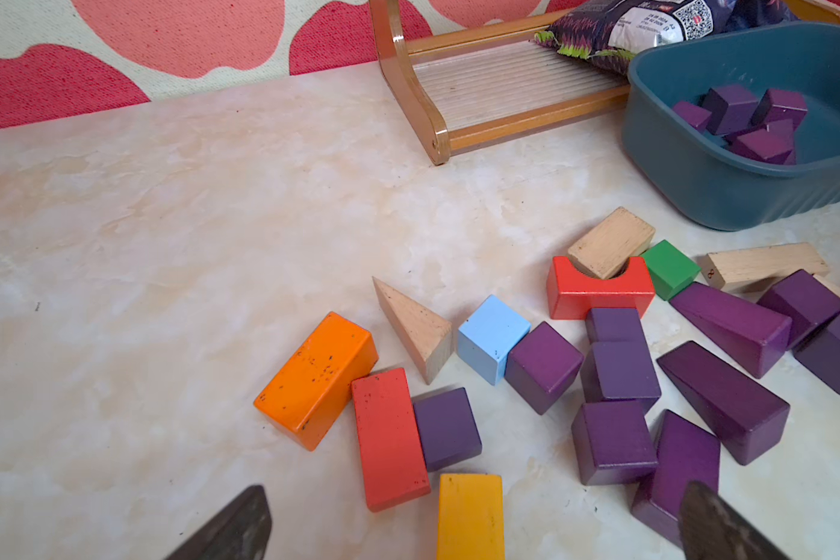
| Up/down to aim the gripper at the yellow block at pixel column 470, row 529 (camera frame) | Down |
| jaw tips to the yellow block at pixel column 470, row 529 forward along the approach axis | 4.8 cm |
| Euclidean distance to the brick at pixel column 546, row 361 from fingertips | 12.3 cm |
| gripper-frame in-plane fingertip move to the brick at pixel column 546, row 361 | 4.0 cm to the right and 4.6 cm down |
